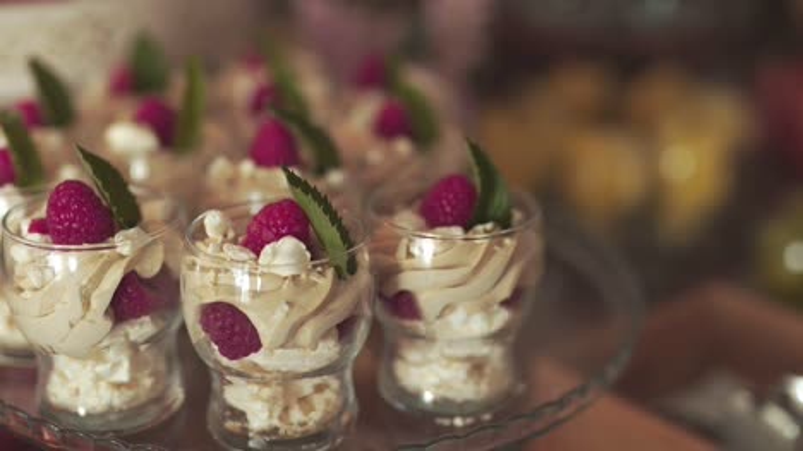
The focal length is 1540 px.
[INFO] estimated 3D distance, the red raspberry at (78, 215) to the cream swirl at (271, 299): 7.0 cm
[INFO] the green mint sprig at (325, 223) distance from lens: 48.1 cm
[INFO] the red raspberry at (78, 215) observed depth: 48.7 cm
